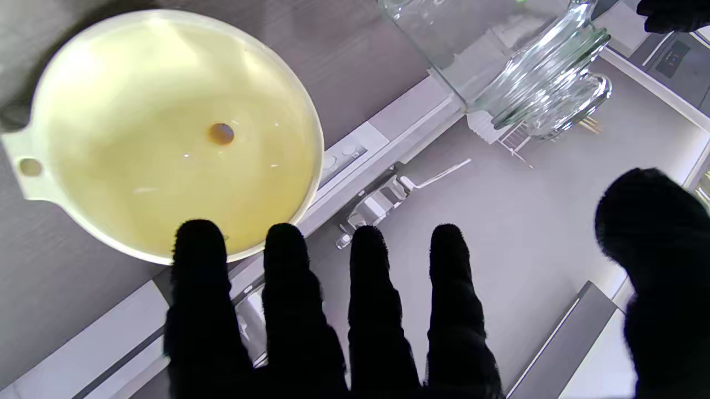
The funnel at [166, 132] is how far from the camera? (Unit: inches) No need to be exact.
7 in
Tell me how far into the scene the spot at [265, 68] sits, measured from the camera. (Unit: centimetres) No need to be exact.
16 cm
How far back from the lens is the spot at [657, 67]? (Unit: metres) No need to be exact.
0.65 m
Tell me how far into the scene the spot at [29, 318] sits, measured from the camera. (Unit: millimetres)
277 mm
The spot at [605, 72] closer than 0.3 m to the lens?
no
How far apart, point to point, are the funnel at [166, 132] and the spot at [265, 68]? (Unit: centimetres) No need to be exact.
8 cm
